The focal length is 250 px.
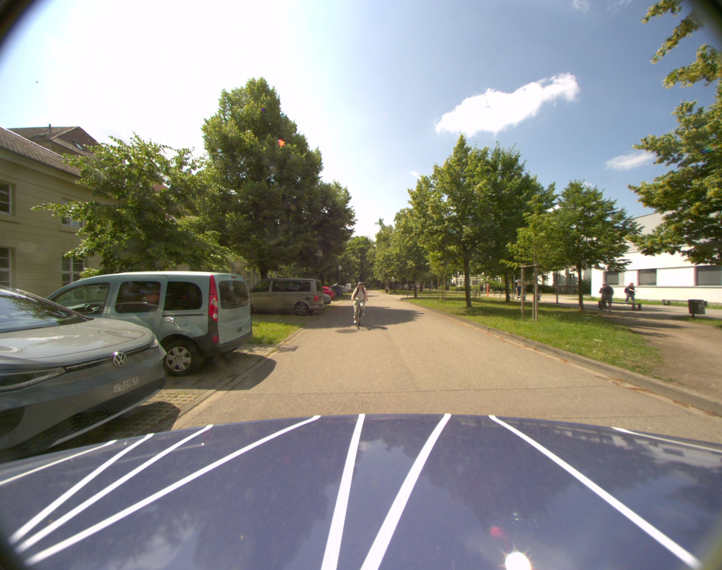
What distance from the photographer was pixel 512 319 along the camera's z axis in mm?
10284

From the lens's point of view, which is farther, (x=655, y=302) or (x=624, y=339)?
(x=655, y=302)

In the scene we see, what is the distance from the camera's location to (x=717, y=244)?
8.20 m

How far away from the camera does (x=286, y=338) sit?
804 centimetres

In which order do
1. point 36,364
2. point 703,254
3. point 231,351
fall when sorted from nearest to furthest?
point 36,364
point 231,351
point 703,254

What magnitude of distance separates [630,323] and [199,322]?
48.9 ft

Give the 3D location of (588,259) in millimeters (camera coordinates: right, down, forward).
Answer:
(12712, -1594, 14265)

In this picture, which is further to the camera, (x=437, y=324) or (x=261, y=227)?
(x=261, y=227)

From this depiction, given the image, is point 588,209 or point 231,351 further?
point 588,209

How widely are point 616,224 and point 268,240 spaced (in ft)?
56.1

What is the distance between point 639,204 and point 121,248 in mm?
17803

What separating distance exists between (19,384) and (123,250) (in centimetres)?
847

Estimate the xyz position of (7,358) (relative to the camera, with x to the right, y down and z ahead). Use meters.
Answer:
(-3.19, 0.63, 2.28)

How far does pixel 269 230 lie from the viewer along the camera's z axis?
13.7m

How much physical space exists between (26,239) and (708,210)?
27.5 meters

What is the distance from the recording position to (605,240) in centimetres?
1182

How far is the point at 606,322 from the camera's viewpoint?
32.7 ft

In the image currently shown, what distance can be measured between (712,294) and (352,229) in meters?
26.2

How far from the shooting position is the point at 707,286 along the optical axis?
18600mm

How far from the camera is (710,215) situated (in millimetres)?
7722

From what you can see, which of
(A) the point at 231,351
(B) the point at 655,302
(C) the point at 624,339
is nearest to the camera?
(A) the point at 231,351

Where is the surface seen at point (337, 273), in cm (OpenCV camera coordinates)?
(-331, -198, 3416)

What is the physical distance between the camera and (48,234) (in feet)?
45.0
